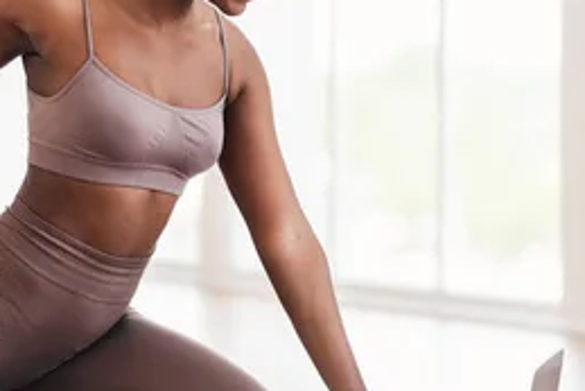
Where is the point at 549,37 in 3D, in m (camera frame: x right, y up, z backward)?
(0.66, 0.41, -5.41)

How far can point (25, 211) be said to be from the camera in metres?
2.96

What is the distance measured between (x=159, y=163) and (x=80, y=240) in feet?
0.51

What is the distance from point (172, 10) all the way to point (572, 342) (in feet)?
7.78

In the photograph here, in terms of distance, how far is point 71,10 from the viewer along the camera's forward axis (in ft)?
9.45

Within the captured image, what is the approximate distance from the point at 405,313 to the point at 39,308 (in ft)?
9.20

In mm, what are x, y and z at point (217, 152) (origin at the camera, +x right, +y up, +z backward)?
(-107, 62, -2999)

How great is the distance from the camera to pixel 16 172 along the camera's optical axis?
7226 mm

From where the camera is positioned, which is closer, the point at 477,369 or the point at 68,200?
the point at 68,200

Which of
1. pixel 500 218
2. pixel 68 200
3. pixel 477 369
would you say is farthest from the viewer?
pixel 500 218

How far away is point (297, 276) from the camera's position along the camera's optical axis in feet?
9.82

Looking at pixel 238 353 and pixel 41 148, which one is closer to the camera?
pixel 41 148

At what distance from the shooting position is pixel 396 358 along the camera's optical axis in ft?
15.7

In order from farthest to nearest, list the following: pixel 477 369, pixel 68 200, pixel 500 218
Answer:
1. pixel 500 218
2. pixel 477 369
3. pixel 68 200

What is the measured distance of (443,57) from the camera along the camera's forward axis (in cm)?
562

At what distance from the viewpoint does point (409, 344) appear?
16.5ft

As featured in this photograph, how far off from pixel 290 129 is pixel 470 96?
2.25ft

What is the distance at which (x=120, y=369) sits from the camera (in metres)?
3.05

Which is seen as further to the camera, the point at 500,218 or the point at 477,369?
the point at 500,218

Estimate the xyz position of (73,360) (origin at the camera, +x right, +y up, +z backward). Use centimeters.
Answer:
(-32, -24, -306)

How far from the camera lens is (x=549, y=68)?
5.43 meters

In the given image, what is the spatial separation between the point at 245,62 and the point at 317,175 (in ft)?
9.90

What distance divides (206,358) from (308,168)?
9.75 feet
